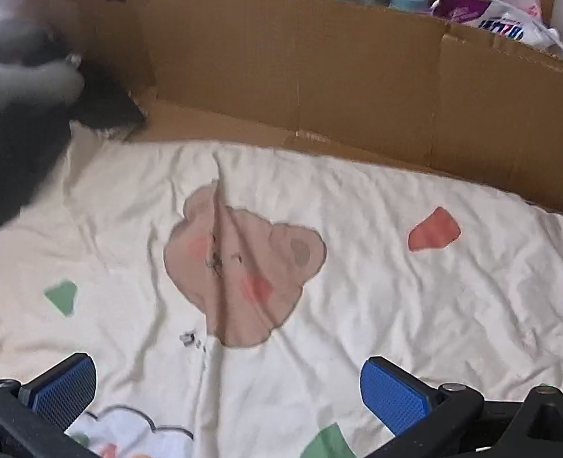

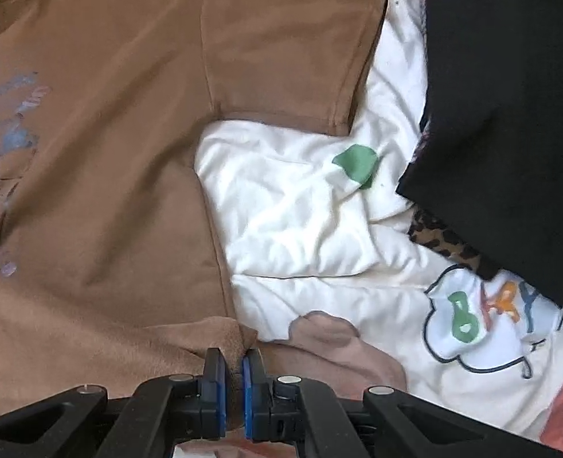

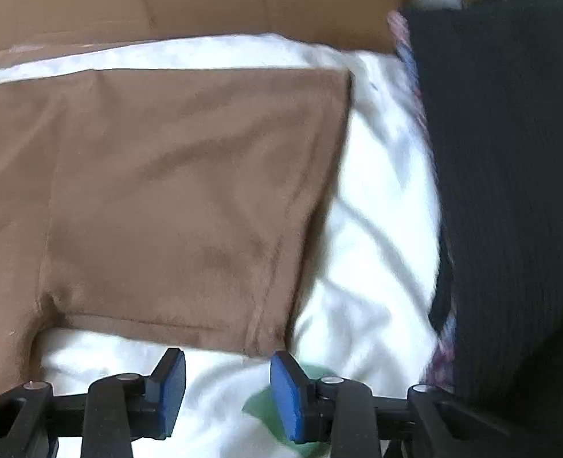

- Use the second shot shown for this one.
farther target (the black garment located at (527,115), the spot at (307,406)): black garment located at (527,115)
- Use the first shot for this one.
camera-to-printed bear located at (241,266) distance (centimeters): 46
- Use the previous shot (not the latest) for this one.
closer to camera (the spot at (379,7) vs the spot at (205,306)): spot at (205,306)
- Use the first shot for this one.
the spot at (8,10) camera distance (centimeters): 64
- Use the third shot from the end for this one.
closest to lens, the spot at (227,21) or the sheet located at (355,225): sheet located at (355,225)
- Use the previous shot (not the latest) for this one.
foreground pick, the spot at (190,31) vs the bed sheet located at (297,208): bed sheet located at (297,208)
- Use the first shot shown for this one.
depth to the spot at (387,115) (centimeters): 57
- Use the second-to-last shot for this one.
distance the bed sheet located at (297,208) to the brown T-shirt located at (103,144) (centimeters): 18
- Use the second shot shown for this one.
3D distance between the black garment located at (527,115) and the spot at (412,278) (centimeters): 16
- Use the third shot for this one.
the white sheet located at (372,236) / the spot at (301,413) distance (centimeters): 12
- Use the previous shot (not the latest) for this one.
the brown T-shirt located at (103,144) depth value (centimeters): 35
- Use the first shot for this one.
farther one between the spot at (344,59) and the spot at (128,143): spot at (128,143)
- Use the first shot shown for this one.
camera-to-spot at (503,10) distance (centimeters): 45
